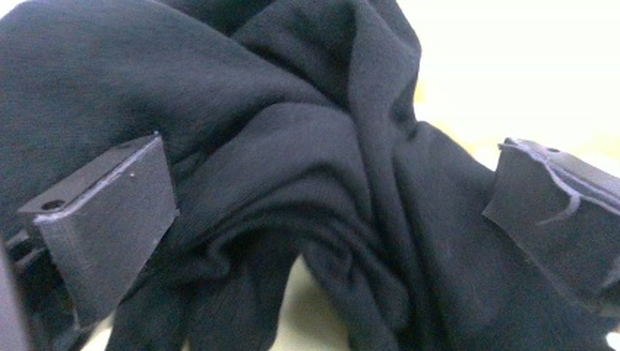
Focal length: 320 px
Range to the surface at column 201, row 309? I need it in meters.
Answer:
0.097 meters
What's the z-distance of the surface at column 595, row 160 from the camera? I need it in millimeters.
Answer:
163 millimeters
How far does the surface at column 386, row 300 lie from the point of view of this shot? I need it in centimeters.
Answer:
8.1 centimeters
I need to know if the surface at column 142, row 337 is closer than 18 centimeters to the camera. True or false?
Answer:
true
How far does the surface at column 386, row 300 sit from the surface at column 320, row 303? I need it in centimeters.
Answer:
5.8 centimeters
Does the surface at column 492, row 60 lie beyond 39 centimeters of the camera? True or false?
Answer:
false
